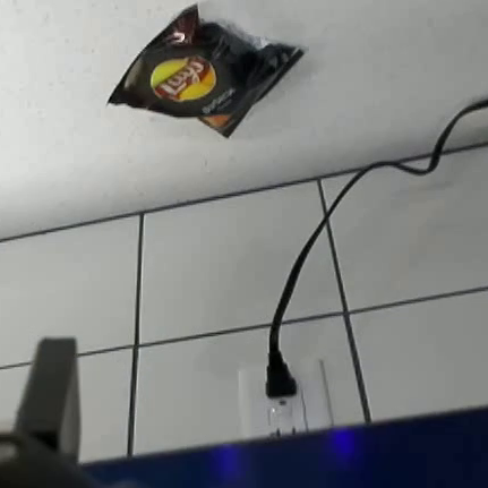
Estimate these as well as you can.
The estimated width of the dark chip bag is 9.4 cm.
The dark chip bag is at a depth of 76.3 cm.
